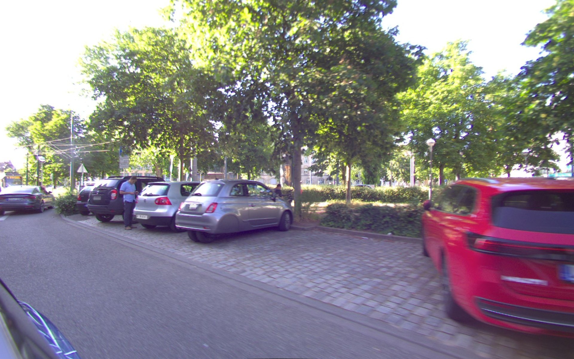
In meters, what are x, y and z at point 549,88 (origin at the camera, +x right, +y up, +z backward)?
(9.21, 3.02, -10.31)

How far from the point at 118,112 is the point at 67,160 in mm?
41747

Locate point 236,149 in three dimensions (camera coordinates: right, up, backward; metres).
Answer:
(-2.36, 1.45, -15.21)

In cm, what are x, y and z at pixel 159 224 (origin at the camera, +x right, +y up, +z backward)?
(-340, -122, -821)

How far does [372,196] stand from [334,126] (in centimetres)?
1054

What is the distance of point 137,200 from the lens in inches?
350

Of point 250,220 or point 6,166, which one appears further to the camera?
point 6,166

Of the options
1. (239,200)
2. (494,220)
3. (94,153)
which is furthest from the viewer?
(94,153)

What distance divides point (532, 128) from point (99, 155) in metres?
54.7

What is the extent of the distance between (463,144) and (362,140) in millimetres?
16564

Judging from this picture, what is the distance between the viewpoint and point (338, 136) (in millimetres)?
12716

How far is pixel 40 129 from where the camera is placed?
149 feet

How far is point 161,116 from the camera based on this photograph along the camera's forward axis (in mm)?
12664

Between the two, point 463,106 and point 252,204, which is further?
point 463,106

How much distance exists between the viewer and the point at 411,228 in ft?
24.6

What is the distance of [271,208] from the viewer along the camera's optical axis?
8029 mm

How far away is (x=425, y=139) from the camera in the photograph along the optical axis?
23.8 metres

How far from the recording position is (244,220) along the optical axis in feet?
24.0

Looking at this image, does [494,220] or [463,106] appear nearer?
[494,220]

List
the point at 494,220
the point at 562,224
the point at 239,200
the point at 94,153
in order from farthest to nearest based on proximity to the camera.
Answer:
the point at 94,153, the point at 239,200, the point at 494,220, the point at 562,224

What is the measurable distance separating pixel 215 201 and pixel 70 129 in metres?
51.7

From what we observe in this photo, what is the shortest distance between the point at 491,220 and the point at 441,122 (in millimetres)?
23963

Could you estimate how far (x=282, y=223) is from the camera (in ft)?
27.6
